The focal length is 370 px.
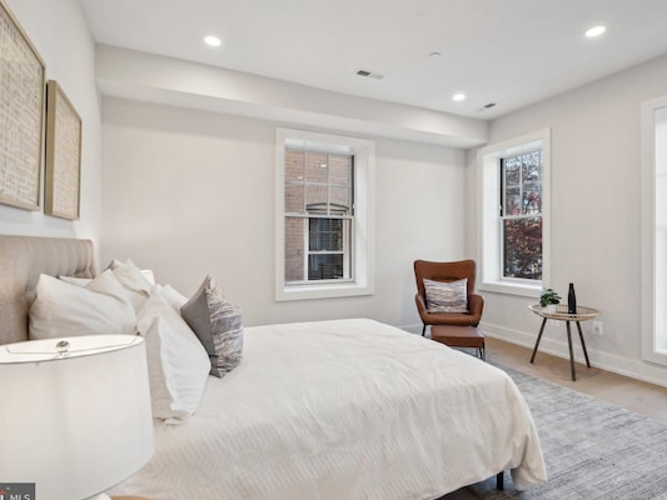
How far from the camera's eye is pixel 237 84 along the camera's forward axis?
335 cm

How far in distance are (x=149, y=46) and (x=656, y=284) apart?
4.56 meters

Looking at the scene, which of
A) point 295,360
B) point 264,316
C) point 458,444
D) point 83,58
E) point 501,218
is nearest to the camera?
point 458,444

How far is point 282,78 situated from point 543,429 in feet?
11.4

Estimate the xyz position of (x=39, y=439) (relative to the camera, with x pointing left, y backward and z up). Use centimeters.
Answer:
(43, -58, -28)

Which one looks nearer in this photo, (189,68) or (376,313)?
(189,68)

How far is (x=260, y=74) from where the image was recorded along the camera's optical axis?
3.40 meters

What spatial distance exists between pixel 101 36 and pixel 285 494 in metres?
3.28

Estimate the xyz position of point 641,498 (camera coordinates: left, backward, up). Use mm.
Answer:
(-1433, -1689, -1153)

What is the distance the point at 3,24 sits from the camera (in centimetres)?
124

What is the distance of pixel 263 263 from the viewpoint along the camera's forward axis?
3.82 m

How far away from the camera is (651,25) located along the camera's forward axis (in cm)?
251

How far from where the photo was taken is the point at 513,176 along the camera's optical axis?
462cm

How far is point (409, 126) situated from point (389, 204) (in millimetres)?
919

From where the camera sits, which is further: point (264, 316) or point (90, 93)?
point (264, 316)

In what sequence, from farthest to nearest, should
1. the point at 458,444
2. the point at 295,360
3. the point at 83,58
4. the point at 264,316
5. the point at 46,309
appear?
the point at 264,316, the point at 83,58, the point at 295,360, the point at 458,444, the point at 46,309

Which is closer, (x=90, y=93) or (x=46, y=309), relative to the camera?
(x=46, y=309)

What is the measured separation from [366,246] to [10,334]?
11.6 ft

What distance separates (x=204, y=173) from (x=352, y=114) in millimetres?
1587

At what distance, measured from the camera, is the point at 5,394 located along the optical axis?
22.4 inches

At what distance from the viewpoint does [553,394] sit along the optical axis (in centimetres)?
283

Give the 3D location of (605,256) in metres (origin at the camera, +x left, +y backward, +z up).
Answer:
(-2.55, -3.38, -0.06)

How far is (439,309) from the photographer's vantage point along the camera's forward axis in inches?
155
